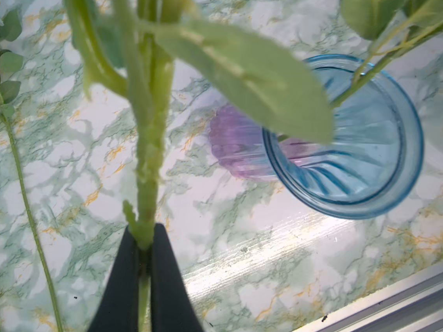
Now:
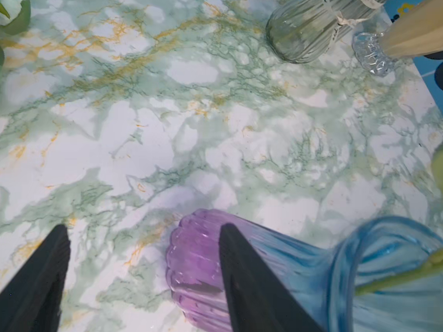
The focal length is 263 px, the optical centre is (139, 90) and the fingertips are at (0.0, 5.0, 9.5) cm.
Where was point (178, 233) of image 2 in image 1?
[218, 120]
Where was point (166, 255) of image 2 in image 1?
[211, 138]
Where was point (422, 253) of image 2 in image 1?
[349, 73]
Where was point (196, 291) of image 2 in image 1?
[241, 153]
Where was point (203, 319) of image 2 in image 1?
[251, 170]
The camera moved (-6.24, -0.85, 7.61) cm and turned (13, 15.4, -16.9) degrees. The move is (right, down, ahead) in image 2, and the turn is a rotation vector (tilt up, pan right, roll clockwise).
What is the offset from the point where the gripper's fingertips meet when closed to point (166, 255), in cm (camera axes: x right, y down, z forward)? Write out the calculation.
Match in image 1: (211, 138)
Lens distortion: small
Corrected for the turn = (211, 138) rotated by (-13, -15.4, 16.9) degrees = (115, 210)
Disparity in x = 115 − 166 = -51 px
Pixels from centre = 115 − 139 = -24 px
Depth = (focal length × move right − pixels from centre × move ahead) / disparity = (263 × (-6.24) − (-24) × 7.61) / (-51) = (-1641.12 − (-182.64)) / (-51) = -1458.48 / (-51) = 28.6 cm
Right of the camera ≈ 3.0 cm
Down from the camera ≈ 17.0 cm
From the fingertips = (right, down, depth) − fingertips = (3.0, 17.0, 28.6) − (0.0, 5.0, 9.5) = (3.0, 12.0, 19.1) cm
Between the fingers? no
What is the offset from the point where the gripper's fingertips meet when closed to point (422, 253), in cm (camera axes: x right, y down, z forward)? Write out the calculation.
Match in image 1: (349, 73)
Lens distortion: small
Corrected for the turn = (349, 73) rotated by (-13, -15.4, 16.9) degrees = (245, 176)
Disparity in x = 245 − 422 = -177 px
Pixels from centre = 245 − 139 = 106 px
Depth = (focal length × move right − pixels from centre × move ahead) / disparity = (263 × (-6.24) − 106 × 7.61) / (-177) = (-1641.12 − 806.66) / (-177) = -2447.78 / (-177) = 13.8 cm
Right of the camera ≈ 14.9 cm
Down from the camera ≈ 8.1 cm
From the fingertips = (right, down, depth) − fingertips = (14.9, 8.1, 13.8) − (0.0, 5.0, 9.5) = (14.9, 3.1, 4.3) cm
Between the fingers? no
